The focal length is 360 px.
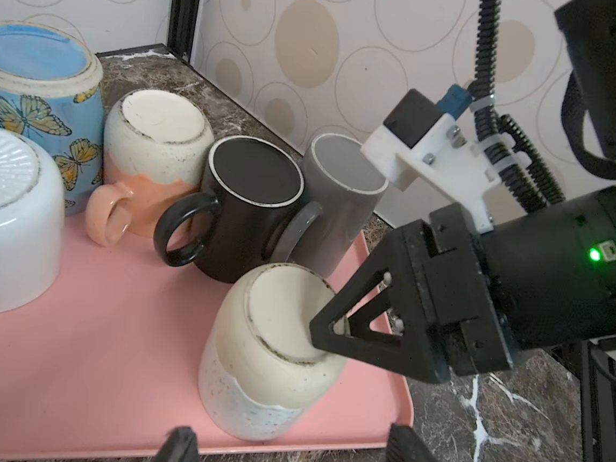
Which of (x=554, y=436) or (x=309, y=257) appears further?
(x=554, y=436)

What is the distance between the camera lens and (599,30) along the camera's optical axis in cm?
12.6

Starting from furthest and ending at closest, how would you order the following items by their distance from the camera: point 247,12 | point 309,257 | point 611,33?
1. point 247,12
2. point 309,257
3. point 611,33

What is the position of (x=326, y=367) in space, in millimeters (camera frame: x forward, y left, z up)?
(206, -10, -74)

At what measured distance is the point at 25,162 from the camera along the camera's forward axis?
0.22m

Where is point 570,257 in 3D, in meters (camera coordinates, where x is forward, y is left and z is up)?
(0.149, -0.105, -0.010)

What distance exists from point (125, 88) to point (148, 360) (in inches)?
13.40

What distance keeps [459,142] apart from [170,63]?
1.569 ft

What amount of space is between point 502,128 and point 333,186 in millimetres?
143

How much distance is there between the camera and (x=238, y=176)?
27.6 cm

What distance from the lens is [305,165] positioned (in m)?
0.30

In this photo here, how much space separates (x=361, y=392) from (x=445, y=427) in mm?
86

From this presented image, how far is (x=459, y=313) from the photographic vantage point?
0.15 meters

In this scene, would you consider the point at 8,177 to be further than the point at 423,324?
Yes

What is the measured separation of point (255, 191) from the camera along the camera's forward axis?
272 millimetres

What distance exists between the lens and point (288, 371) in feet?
0.63

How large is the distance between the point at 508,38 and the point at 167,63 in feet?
1.43

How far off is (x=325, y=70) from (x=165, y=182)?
325 millimetres

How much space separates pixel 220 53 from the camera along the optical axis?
59.6 cm

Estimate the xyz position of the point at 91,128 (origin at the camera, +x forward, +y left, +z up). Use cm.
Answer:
(26.8, 16.5, 7.3)

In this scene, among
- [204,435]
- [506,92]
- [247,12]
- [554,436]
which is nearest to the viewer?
[204,435]

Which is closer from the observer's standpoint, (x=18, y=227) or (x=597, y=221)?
(x=597, y=221)

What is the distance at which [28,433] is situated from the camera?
204 millimetres
